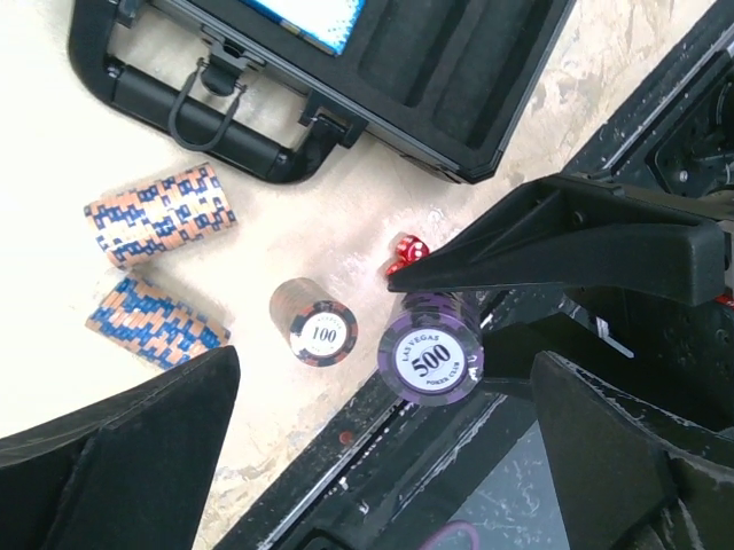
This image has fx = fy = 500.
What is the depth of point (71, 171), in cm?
27.3
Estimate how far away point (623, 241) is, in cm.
14.9
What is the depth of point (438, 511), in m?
0.420
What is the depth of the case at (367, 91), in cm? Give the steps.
Real span ≈ 25.3 cm
Endpoints: (92, 91), (530, 91)
Apparent span = 530 − 92 = 438 px
Depth = focal length × real span / apparent span = 500 × 25.3 / 438 = 28.9 cm
